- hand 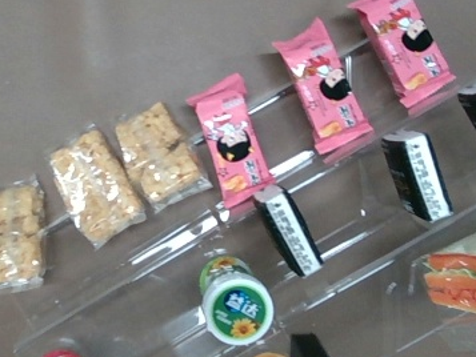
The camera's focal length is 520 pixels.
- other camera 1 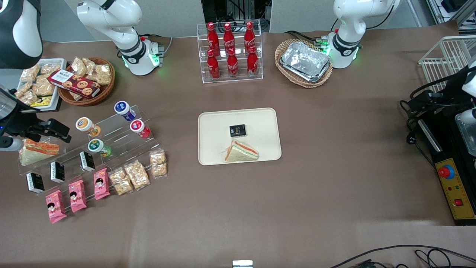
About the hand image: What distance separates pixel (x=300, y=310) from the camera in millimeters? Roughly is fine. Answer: 585 mm
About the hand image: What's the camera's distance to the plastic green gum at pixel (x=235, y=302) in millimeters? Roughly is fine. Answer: 411 mm
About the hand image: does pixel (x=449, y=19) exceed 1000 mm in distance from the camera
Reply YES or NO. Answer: NO
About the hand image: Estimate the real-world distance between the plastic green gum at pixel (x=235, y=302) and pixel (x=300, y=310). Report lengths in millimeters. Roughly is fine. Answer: 194 mm
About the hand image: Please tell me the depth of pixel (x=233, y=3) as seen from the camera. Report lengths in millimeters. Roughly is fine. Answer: 556 mm
